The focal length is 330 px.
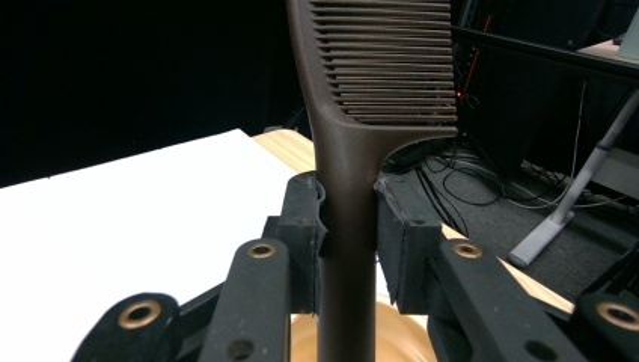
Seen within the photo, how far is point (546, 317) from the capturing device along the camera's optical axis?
5.2 cm

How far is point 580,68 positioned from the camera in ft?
2.35

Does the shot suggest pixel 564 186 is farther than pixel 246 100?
Yes

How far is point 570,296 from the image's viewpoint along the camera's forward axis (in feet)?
3.57

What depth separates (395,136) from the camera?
9.8 centimetres

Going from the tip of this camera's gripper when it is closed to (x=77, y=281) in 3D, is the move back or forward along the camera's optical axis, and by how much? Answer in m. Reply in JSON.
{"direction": "forward", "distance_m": 0.155}

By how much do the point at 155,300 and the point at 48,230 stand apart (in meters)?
0.34

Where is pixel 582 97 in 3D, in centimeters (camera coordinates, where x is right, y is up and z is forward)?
(103.3, 32.6, 127.4)

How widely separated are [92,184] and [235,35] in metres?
0.59

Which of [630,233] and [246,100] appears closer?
[246,100]

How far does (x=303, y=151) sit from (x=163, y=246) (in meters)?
0.26

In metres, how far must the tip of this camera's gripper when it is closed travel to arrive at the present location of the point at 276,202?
0.27

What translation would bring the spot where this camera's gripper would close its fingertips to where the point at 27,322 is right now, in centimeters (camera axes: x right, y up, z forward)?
(-22.0, -9.6, 12.4)

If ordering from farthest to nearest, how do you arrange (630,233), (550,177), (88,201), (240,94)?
1. (550,177)
2. (630,233)
3. (240,94)
4. (88,201)

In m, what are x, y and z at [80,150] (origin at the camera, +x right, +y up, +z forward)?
(-0.486, 0.062, 0.664)

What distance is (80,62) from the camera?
0.61m

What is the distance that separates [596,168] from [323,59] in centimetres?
146.1

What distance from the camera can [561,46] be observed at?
1225 mm

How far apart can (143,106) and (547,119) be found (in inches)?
62.38

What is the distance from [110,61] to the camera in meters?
0.65

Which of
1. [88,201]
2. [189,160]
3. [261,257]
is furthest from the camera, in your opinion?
[189,160]

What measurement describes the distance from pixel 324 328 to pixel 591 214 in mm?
1835

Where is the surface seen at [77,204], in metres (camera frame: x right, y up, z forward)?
(-0.254, -0.025, 0.342)

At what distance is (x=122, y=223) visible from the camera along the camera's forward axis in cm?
32.4

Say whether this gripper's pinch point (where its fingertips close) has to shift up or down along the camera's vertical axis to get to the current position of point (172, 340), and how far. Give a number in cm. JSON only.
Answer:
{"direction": "down", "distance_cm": 2.2}

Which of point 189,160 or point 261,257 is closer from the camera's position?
point 261,257

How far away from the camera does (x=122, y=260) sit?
0.29m
